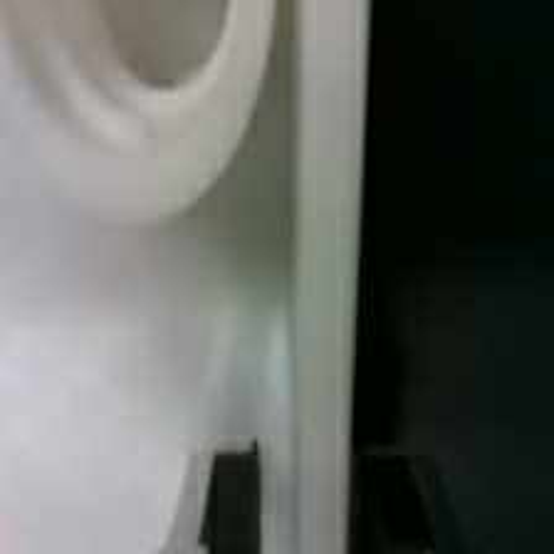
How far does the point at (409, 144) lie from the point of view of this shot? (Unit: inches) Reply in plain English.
By my estimate, the point at (409, 144) is 3.0 inches from the camera.
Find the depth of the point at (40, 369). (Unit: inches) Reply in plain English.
The distance from the camera to the point at (40, 369) is 3.3 inches.
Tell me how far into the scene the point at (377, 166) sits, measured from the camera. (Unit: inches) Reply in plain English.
The camera sees the point at (377, 166) at a depth of 2.8 inches.
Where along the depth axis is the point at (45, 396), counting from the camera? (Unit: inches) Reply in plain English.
The camera depth at the point at (45, 396) is 3.4 inches.
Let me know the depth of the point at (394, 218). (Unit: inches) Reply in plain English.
The distance from the camera to the point at (394, 218) is 3.1 inches.
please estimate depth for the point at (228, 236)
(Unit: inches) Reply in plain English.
In camera coordinates, the point at (228, 236) has a depth of 3.0 inches.
